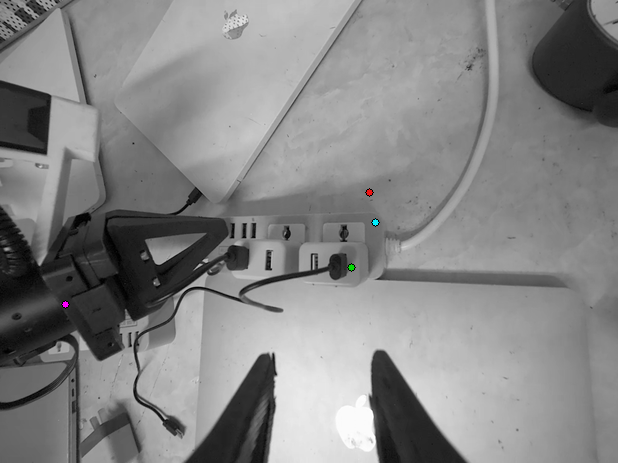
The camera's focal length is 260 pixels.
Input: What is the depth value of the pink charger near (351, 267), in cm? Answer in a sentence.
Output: Judging by eye, the pink charger near (351, 267) is 15.6 cm from the camera.
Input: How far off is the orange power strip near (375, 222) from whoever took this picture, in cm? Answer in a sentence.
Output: In camera coordinates, the orange power strip near (375, 222) has a depth of 19.8 cm.
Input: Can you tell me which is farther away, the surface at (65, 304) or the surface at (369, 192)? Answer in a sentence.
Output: Of the pair the surface at (65, 304) and the surface at (369, 192), the one farther out is the surface at (369, 192).
